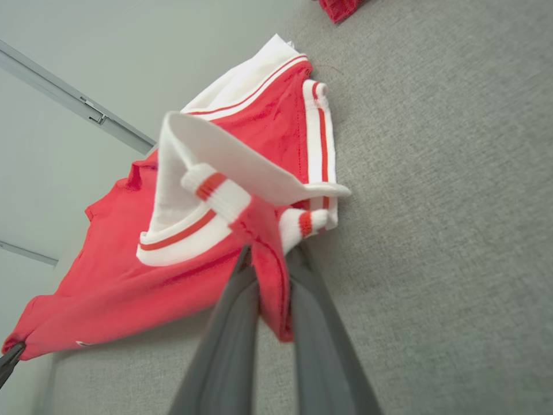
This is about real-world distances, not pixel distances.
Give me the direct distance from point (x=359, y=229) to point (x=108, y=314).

About 198mm.

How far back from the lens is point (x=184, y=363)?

About 182mm.

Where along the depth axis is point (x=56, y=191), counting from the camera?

About 937mm.

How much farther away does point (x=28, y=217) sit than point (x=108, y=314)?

About 799mm.

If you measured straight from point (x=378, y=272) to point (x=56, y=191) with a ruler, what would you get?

About 1146mm.

